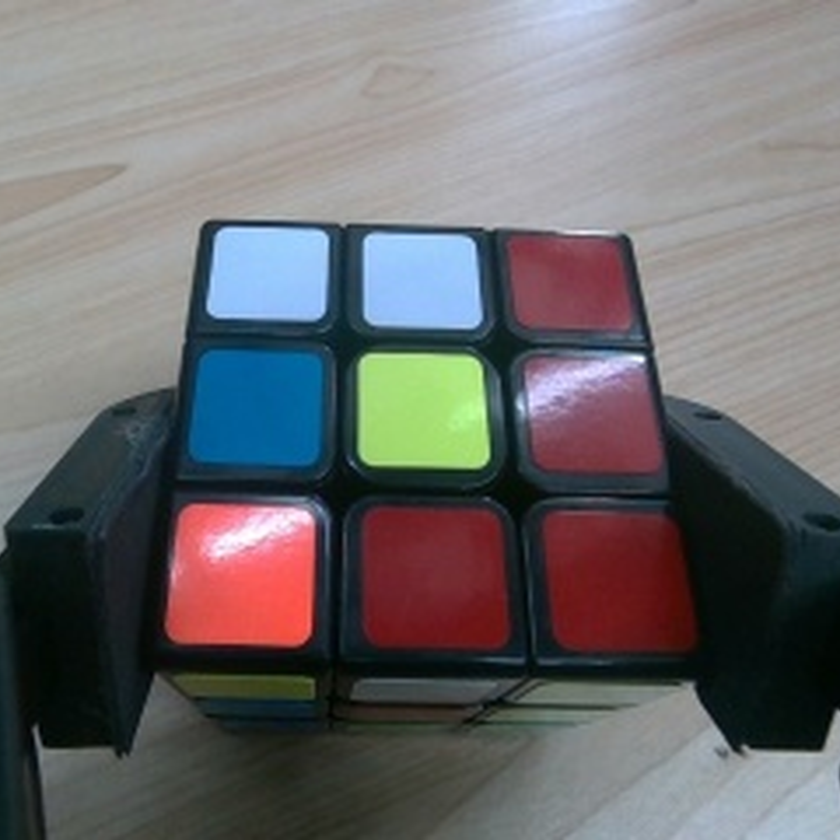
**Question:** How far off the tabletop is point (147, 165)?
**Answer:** Around 0.0 cm

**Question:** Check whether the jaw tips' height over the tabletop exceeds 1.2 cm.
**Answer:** Yes

